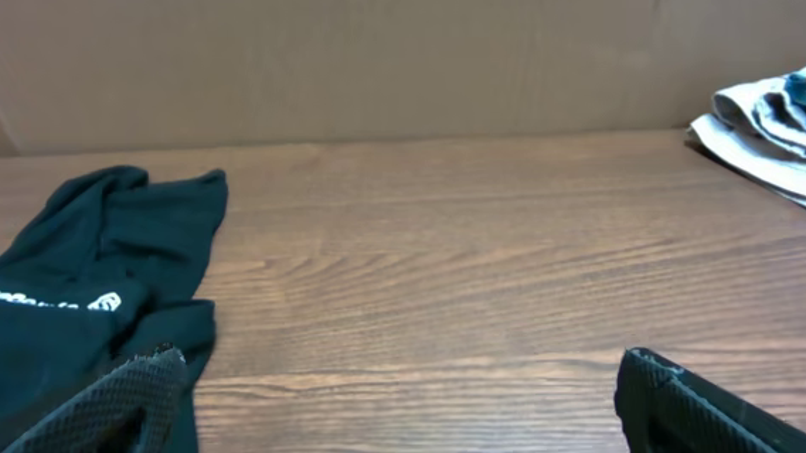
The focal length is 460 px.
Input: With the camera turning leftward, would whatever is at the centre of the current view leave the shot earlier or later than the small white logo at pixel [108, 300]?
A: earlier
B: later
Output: A
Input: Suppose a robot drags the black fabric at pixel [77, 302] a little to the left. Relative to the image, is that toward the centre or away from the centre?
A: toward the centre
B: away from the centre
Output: B
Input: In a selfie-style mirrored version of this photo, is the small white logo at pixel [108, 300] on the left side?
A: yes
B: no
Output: B
